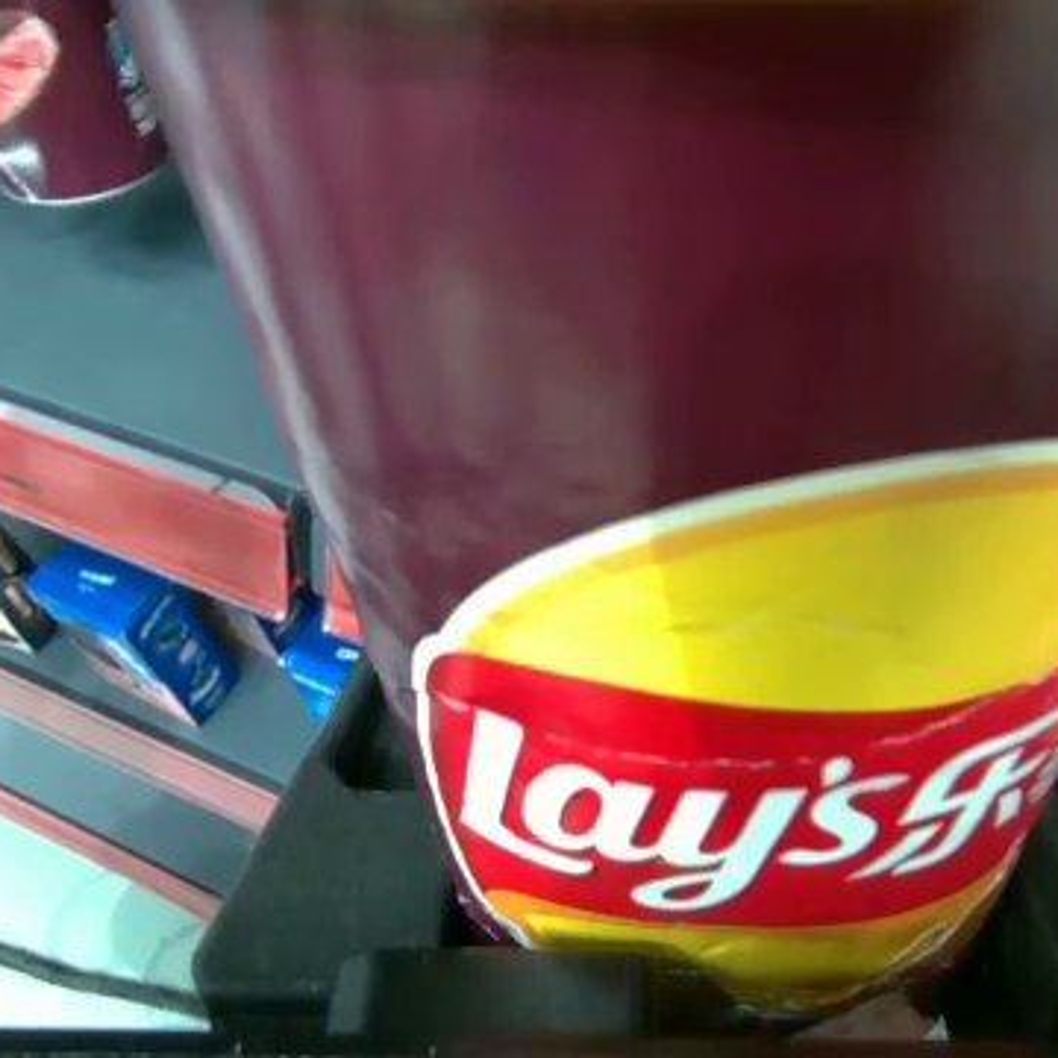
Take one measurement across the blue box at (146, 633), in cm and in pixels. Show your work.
True size ≈ 15.2 cm
Edge pixels: (39, 566), (231, 686)
Apparent size = √((231 - 39)² + (686 - 566)²) = 226 px
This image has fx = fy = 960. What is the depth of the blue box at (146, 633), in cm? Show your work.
Distance = focal length × true size / apparent size = 960 × 15.2 / 226 = 64.6 cm
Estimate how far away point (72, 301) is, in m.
0.379
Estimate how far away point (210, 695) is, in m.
0.702
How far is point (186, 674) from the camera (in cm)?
67.7
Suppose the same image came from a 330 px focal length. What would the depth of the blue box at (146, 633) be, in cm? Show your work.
Distance = focal length × true size / apparent size = 330 × 15.2 / 226 = 22.2 cm
